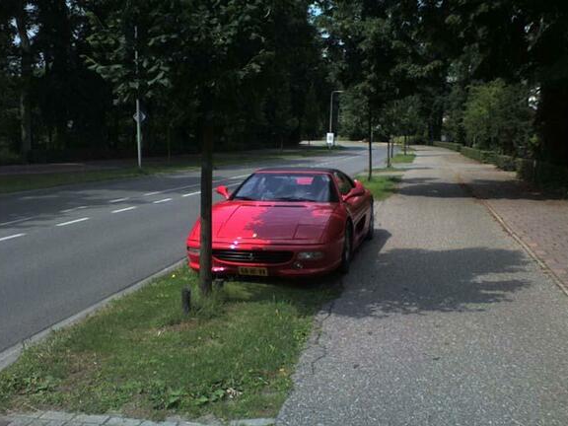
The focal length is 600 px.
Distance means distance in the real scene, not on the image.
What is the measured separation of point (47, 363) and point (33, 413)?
753 mm

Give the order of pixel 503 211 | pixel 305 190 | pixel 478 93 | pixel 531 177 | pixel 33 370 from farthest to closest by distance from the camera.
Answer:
1. pixel 478 93
2. pixel 531 177
3. pixel 503 211
4. pixel 305 190
5. pixel 33 370

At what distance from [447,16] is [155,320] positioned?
13.8 m

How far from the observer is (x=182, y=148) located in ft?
159

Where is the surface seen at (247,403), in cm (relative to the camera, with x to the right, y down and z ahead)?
(-23, 119, 376)

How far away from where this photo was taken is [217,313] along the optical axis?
5529 mm

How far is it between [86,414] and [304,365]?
60.8 inches

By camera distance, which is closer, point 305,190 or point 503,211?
point 305,190

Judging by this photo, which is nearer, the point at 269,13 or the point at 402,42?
the point at 269,13

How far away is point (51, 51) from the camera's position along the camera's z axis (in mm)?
37339

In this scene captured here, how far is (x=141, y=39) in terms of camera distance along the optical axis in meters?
4.93

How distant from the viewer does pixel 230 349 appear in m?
4.60

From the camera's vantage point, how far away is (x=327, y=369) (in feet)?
14.3

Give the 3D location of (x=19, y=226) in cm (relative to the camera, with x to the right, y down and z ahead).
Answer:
(-539, 27, 1229)

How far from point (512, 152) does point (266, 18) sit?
29.9 m

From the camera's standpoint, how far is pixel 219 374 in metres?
4.13

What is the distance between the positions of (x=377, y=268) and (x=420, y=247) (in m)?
1.82

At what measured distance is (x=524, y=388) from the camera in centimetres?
404

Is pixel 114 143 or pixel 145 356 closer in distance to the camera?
pixel 145 356

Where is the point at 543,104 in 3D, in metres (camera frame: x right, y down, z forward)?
(9.10, -3.81, 20.99)

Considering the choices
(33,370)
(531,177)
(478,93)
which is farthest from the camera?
(478,93)

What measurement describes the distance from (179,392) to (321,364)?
1124 millimetres

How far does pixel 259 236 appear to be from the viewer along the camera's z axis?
6.73 metres
